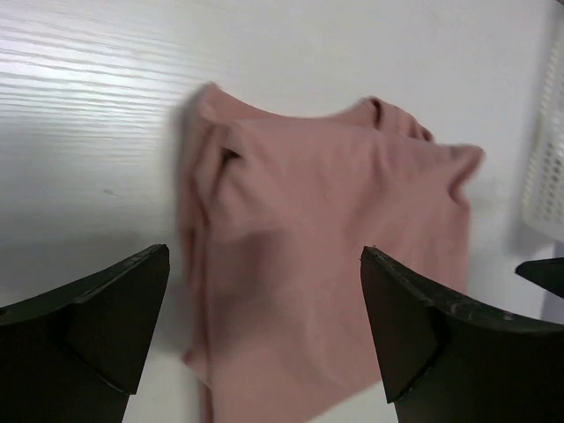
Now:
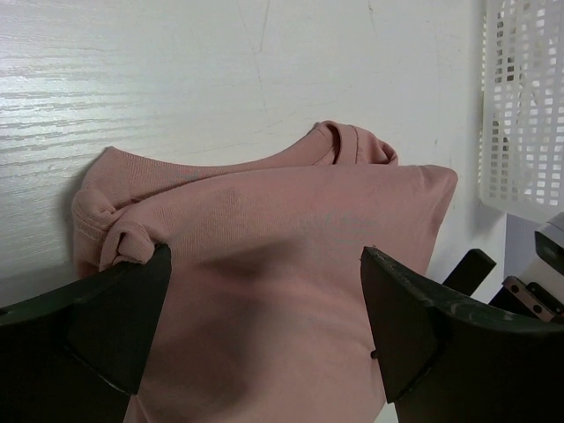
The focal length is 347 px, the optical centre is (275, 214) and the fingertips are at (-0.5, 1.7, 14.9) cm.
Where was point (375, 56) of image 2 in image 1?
[430, 56]
